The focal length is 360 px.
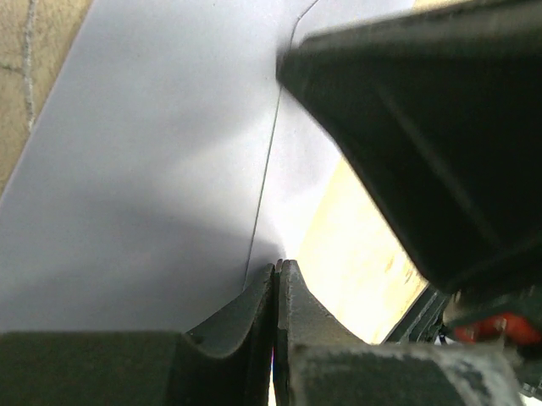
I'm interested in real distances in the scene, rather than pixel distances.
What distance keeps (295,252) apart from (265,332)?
0.263ft

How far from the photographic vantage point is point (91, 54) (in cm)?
7.6

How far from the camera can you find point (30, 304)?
86mm

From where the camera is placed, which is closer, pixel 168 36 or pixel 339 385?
pixel 339 385

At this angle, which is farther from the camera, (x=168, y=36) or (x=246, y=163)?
(x=246, y=163)

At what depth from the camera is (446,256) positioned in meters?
0.081

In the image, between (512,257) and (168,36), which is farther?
(168,36)

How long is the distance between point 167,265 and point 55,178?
0.136 feet

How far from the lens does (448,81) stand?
0.067 metres

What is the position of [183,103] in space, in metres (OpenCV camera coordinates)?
(-0.022, -0.025, 0.095)

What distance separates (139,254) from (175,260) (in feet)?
0.043

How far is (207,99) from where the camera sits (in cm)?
10.0

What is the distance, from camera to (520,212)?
0.212ft

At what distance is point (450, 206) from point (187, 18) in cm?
7.5

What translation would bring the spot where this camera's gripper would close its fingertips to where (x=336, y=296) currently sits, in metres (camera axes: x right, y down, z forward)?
(0.036, 0.030, 0.066)

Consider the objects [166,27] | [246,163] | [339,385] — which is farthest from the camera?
[246,163]

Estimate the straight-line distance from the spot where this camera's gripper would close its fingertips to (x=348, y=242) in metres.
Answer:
0.065

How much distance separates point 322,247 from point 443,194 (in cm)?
10.5

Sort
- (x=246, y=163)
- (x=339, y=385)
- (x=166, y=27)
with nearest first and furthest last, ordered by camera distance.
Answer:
(x=339, y=385) → (x=166, y=27) → (x=246, y=163)

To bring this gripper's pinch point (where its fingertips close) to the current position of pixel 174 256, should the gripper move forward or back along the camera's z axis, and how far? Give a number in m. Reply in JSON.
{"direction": "back", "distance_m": 0.036}

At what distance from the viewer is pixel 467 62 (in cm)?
6.2

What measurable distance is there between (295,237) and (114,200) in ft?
0.272

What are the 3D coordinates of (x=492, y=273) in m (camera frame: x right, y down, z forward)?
(0.045, 0.015, 0.071)

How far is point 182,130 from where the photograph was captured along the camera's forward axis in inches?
3.87

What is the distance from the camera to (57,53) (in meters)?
0.072

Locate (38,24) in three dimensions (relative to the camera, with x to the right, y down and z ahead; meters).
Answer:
(-0.042, -0.032, 0.068)

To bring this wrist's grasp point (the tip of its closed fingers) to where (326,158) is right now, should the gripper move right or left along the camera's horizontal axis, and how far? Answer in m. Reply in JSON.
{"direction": "right", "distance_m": 0.020}
